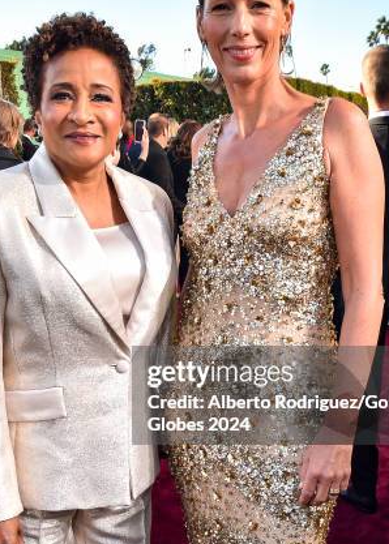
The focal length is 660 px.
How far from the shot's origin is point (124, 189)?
75.7 inches

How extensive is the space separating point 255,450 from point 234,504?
0.54ft

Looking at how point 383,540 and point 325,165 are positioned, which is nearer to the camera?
point 325,165

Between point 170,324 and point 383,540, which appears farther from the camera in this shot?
point 383,540

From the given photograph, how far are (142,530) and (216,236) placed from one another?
862mm

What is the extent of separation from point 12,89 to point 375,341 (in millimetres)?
13452

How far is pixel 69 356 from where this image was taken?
66.9 inches

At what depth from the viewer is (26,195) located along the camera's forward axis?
1.71 metres

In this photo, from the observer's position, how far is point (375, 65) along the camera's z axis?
3491mm

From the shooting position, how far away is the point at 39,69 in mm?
1789

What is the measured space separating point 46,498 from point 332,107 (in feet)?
4.24

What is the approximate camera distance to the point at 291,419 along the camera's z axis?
71.5 inches

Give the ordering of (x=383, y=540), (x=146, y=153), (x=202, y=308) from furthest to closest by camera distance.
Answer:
(x=146, y=153), (x=383, y=540), (x=202, y=308)

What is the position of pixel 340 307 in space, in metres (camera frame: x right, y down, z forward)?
(0.81, 0.19, 3.71)

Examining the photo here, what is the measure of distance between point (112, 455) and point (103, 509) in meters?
0.16

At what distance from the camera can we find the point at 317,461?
172 cm

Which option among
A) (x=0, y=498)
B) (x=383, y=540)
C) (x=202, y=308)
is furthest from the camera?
(x=383, y=540)

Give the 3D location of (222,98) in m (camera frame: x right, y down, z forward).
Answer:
(0.71, -4.42, 16.81)

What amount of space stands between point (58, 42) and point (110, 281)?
2.13 feet

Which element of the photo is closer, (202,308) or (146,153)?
(202,308)

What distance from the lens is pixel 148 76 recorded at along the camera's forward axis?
21946 millimetres

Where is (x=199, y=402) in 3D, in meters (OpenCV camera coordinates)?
(0.01, 0.38, 1.93)

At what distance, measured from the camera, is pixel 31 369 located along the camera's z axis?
170 cm
